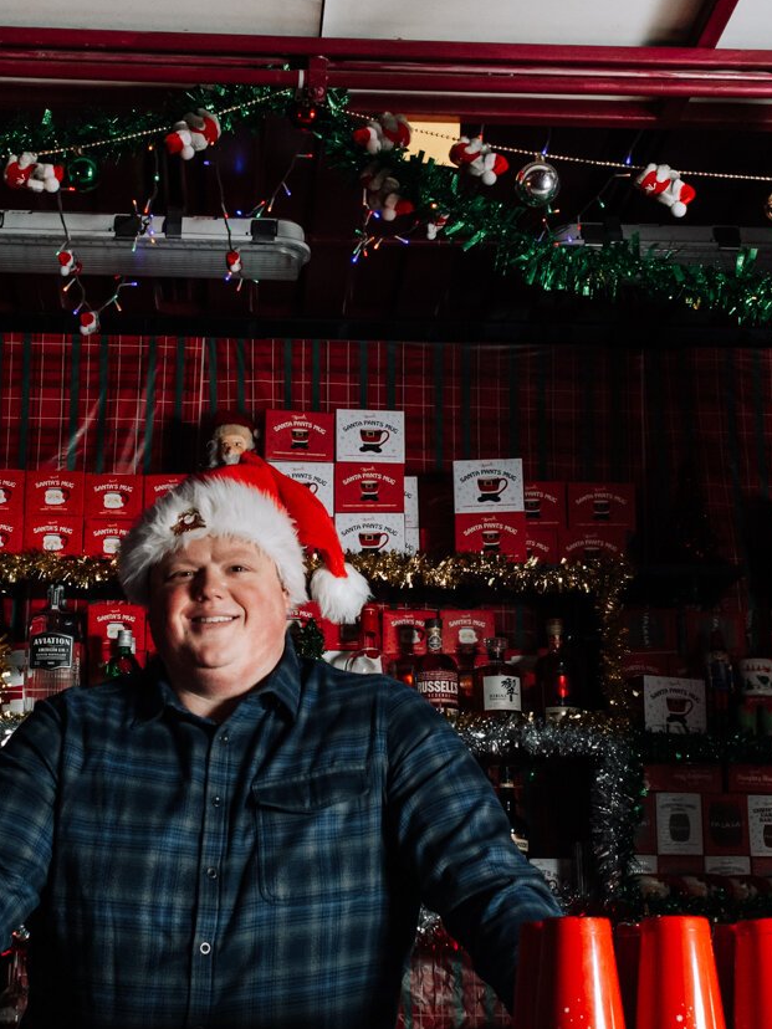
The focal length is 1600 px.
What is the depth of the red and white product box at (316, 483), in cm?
508.6
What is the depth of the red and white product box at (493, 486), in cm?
514.1
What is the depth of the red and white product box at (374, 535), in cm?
501.2
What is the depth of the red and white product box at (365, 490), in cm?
507.0
